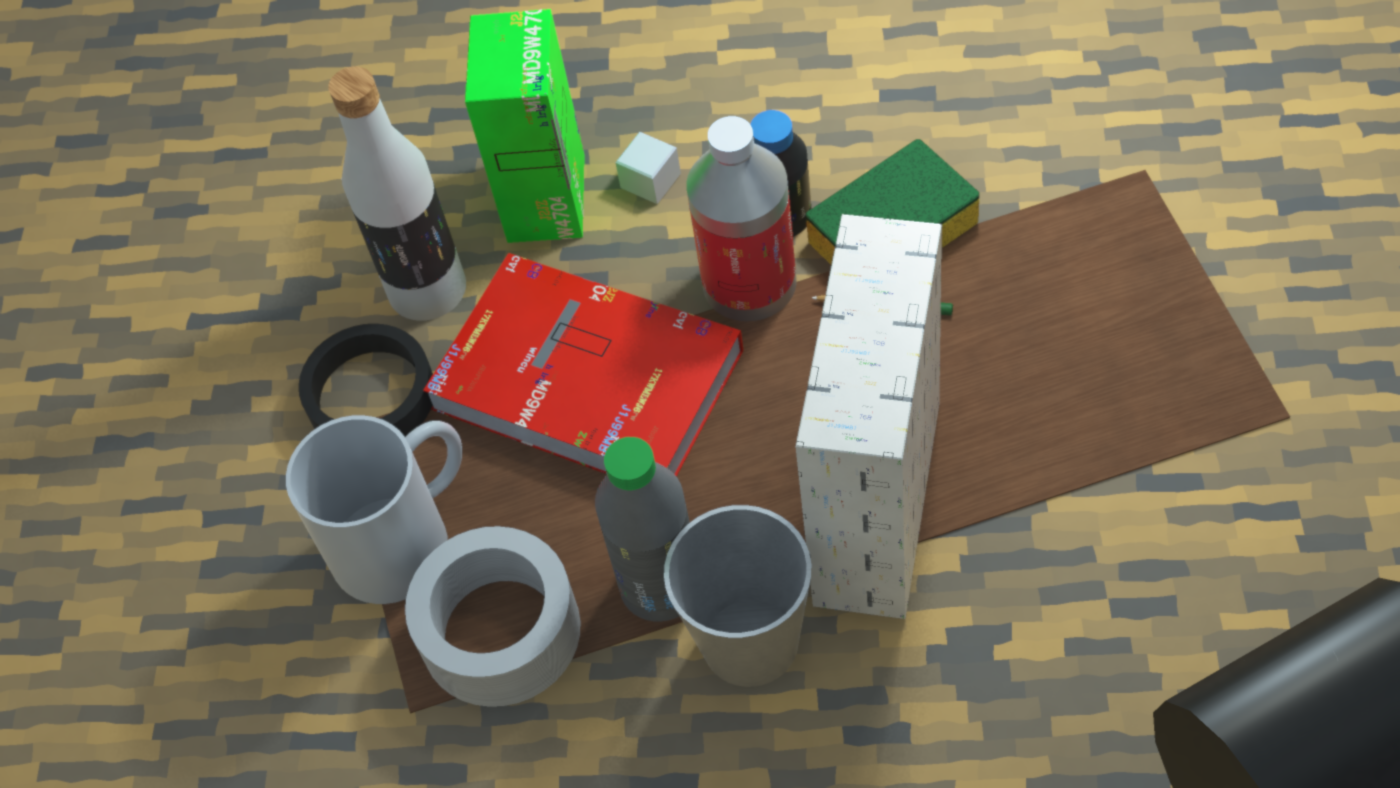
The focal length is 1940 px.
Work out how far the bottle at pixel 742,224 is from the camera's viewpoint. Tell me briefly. About 4.3 ft.
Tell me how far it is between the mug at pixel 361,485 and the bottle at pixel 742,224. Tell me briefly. 1.0 ft or so.
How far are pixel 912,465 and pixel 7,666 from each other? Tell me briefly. Somewhere around 2.1 ft.
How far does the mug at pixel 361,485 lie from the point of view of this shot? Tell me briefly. The mug at pixel 361,485 sits about 4.4 ft away.
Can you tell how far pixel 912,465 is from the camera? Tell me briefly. It's 3.9 ft away.
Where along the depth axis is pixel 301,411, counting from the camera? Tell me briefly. Around 4.7 ft.
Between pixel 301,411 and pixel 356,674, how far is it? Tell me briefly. approx 0.7 ft
